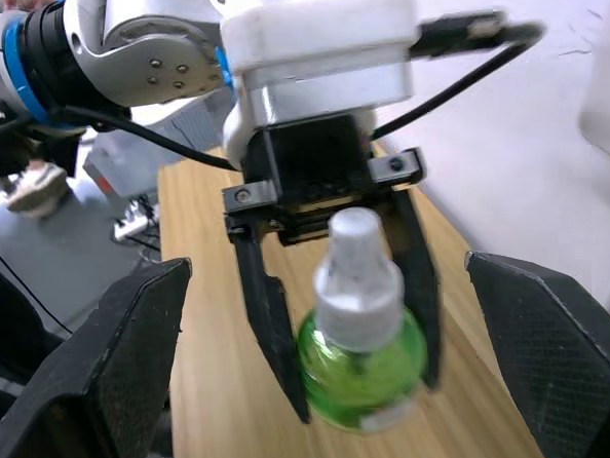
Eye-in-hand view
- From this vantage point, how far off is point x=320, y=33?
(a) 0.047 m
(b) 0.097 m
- b
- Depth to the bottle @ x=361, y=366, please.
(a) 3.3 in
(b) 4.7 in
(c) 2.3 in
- b
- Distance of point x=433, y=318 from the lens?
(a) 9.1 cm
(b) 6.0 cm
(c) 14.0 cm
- c
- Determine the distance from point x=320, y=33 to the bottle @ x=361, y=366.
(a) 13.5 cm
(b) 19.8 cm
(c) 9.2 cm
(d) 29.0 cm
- c
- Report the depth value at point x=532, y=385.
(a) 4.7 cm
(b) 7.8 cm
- b
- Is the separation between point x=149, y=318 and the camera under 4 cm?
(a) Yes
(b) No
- b
